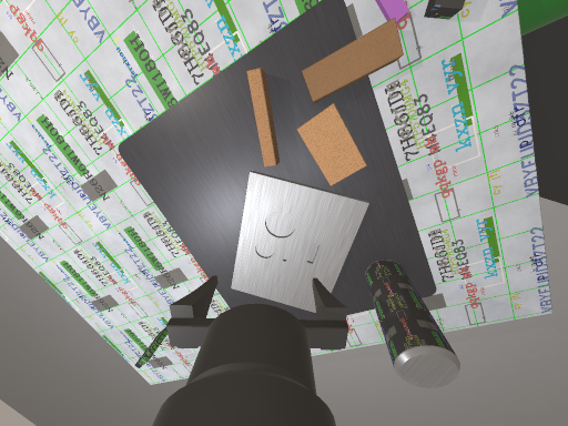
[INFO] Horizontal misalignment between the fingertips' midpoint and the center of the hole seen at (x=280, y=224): 1.7 centimetres
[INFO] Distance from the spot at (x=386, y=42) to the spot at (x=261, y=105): 12.8 centimetres
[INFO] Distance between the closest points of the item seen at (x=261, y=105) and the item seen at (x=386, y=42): 4.0 centimetres
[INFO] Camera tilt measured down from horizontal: 66°
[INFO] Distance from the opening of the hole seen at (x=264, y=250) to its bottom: 0.4 centimetres
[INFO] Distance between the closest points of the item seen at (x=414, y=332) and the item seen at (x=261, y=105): 19.1 centimetres
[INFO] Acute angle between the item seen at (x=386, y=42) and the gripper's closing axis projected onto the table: 27°
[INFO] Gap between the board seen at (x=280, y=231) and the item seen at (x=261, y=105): 1.5 centimetres
